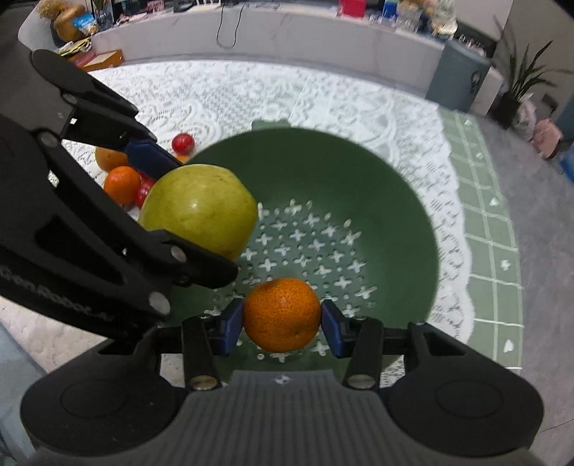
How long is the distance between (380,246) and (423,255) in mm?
53

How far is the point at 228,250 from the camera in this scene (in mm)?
140

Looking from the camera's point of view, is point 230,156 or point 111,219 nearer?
point 111,219

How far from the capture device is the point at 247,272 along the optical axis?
23.9 cm

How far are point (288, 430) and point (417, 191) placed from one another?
31.2 cm

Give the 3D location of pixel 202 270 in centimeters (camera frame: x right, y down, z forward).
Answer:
(-3.8, 1.3, 12.2)

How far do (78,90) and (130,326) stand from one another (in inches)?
4.82

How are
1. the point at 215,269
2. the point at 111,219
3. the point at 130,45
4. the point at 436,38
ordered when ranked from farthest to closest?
the point at 130,45, the point at 436,38, the point at 215,269, the point at 111,219

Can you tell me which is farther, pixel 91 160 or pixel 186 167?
pixel 91 160

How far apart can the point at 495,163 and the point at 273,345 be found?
1406 mm

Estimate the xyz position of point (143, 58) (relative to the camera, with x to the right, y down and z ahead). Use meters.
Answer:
(-1.009, -1.334, 1.417)

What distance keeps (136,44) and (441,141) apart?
2.049 metres

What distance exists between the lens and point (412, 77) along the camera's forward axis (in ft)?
3.829

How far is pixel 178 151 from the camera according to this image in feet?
0.976

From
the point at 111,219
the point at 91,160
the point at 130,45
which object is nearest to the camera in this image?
the point at 111,219

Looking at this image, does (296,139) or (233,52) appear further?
(233,52)

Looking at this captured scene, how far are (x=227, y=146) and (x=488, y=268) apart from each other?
0.304 meters

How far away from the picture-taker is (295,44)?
1212 mm

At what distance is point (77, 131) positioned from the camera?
99mm

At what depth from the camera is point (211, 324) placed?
103 mm

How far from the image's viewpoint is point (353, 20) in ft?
3.307

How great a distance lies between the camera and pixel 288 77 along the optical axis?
41.1 centimetres

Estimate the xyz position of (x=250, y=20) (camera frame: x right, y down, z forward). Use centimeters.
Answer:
(-18.0, -124.3, 111.5)
